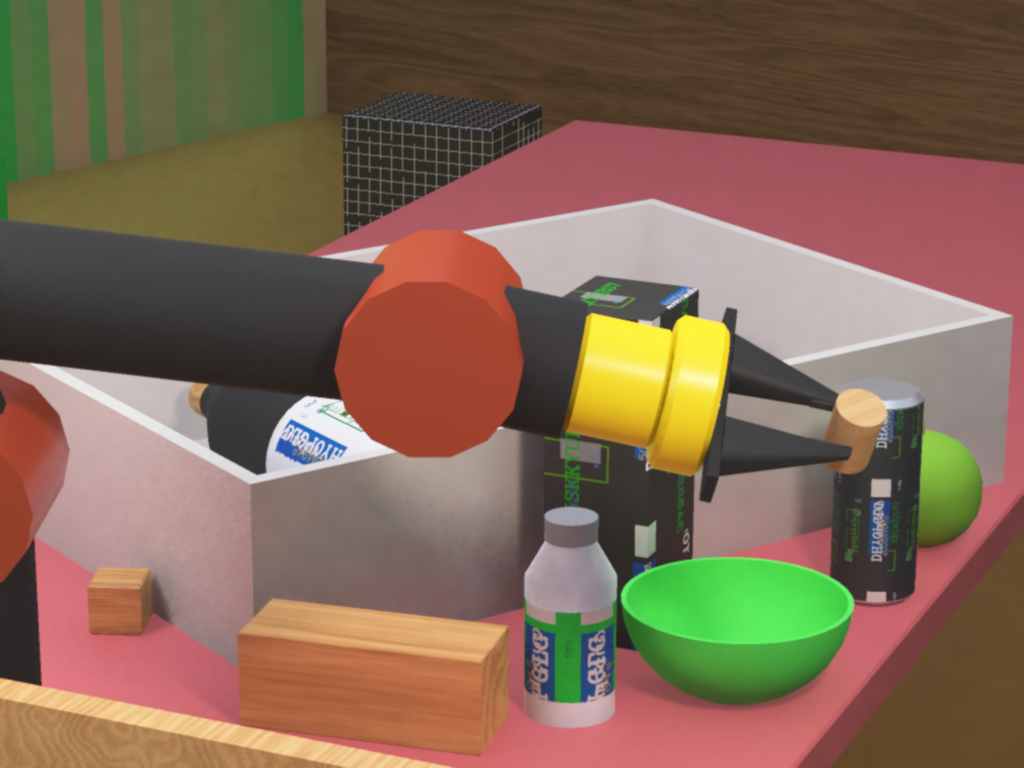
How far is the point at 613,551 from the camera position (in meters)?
1.712

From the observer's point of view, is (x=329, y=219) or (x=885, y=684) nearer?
(x=885, y=684)

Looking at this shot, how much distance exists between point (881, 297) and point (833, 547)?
12.70 inches

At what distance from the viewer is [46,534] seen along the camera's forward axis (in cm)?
189.1

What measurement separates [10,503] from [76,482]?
41.9 cm

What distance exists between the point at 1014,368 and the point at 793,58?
3.156 meters

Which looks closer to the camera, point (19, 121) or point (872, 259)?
point (872, 259)

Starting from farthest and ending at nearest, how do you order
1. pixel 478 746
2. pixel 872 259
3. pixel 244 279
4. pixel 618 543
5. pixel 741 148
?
pixel 741 148
pixel 872 259
pixel 618 543
pixel 478 746
pixel 244 279

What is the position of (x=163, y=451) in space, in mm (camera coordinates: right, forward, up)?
(-208, 1731, -40)

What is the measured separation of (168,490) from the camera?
1.734 m

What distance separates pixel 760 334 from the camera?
2190 mm

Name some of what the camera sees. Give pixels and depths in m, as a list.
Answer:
- cube (119, 601): 1.738 m
- cylinder (855, 427): 1.423 m

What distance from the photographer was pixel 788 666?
5.287ft

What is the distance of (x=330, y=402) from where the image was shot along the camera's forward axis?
1.887 meters

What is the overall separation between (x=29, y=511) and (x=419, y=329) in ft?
0.706

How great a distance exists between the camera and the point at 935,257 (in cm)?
258.2

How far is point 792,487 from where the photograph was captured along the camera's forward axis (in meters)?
1.897

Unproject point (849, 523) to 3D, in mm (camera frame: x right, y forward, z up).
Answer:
(207, 1780, -86)
